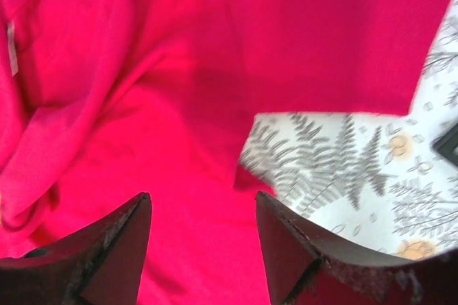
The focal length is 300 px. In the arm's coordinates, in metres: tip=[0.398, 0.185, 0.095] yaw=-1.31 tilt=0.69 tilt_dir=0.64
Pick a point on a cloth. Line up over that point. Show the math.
Cloth: at (144, 83)
Spot straight below the gripper: (228, 167)
Error right in the picture ≈ -0.073 m
Error up in the picture ≈ 0.058 m
Picture right, in the arm's axes = (cos(yaw), sin(yaw)) = (cos(-1.31), sin(-1.31)) = (0.258, -0.966)
Picture up, in the arm's axes = (-sin(yaw), cos(yaw)) = (0.966, 0.258)
Move = error right × picture right + error up × picture up = -0.073 × (0.258, -0.966) + 0.058 × (0.966, 0.258) = (0.037, 0.085) m
Goal = tip + move = (0.398, 0.185) + (0.037, 0.085) = (0.435, 0.270) m
Distance to move = √(0.037² + 0.085²) = 0.093 m
Already lined up (within 0.02 m)? 0.093 ≥ 0.02, so no
